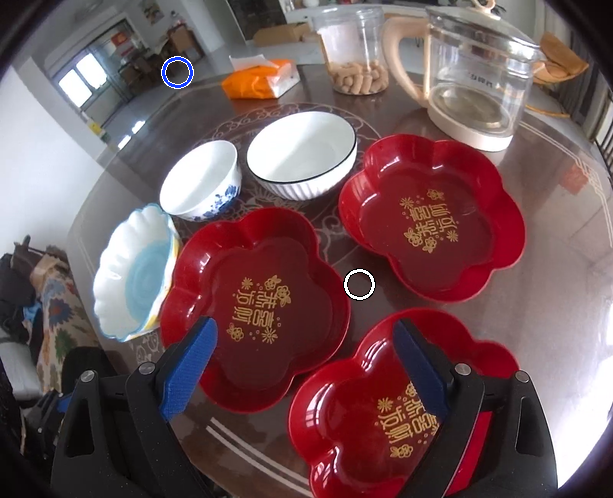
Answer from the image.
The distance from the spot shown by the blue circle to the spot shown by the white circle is 470.9 cm.
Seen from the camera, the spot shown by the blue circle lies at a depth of 280.0 cm.
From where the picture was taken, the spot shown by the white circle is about 20.6 cm away.
